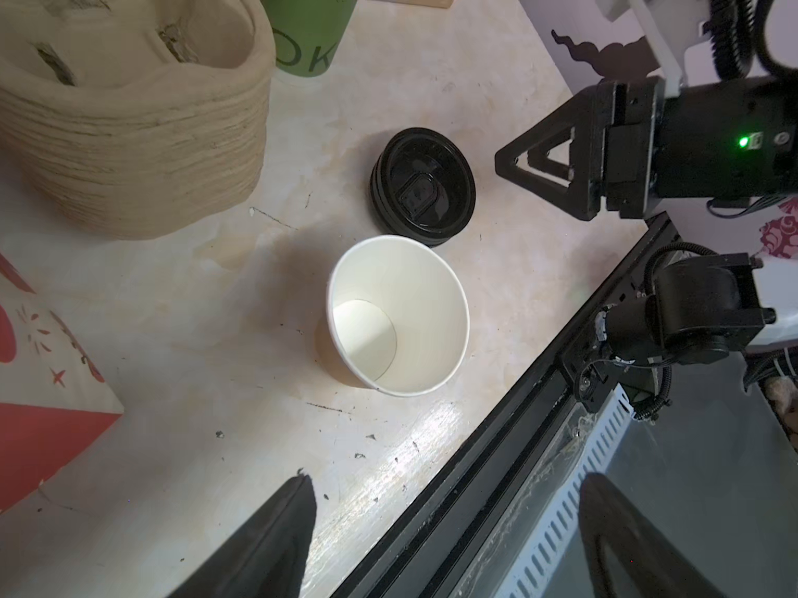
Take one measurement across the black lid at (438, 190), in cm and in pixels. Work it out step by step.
Actual span: about 9.3 cm
Opposite edges: (374, 167), (474, 204)
Apparent span = sqrt((474 - 374)^2 + (204 - 167)^2) = 107 px
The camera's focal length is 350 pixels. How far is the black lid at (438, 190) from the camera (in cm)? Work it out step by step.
Depth = focal length * actual span / apparent span = 350 * 9.3 / 107 = 30.4 cm
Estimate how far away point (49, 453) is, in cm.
14.2
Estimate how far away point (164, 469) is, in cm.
19.8
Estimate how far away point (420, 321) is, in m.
0.258
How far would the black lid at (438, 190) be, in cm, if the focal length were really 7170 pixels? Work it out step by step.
Depth = focal length * actual span / apparent span = 7170 * 9.3 / 107 = 623.2 cm
